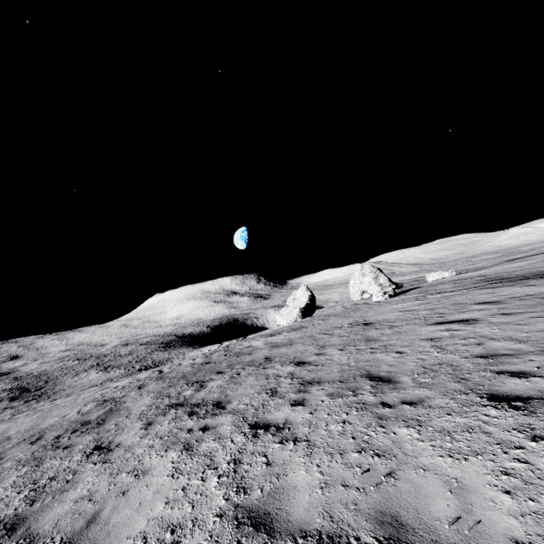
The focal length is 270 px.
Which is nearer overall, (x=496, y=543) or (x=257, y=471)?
(x=496, y=543)

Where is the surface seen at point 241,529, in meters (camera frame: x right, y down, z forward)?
(-0.34, 2.88, 3.04)

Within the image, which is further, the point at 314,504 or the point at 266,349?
the point at 266,349

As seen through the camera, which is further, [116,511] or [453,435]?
[116,511]

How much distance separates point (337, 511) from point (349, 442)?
1216 millimetres

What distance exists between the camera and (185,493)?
12.9 feet

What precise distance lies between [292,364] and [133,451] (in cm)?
517

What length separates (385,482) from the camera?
10.5 feet

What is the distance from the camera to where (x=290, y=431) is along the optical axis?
481 centimetres

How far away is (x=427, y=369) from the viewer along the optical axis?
19.8 ft

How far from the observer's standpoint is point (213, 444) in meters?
5.12

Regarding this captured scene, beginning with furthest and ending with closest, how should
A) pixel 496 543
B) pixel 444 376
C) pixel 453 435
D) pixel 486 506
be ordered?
1. pixel 444 376
2. pixel 453 435
3. pixel 486 506
4. pixel 496 543

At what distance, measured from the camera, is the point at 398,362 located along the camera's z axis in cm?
694

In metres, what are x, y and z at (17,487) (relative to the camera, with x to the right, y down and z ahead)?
(-5.12, 4.34, 5.47)

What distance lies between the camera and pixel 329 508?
3.01 meters

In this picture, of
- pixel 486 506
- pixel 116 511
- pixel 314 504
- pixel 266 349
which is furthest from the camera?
pixel 266 349

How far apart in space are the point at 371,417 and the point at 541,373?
303 centimetres

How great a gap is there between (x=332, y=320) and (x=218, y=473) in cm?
1472

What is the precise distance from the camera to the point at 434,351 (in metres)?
7.06

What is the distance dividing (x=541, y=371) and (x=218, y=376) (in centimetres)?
899

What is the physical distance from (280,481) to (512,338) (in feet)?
21.2

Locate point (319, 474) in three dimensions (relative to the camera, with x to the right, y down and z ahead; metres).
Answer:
(0.62, 2.66, 3.56)

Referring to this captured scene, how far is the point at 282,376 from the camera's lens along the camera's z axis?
26.8 ft
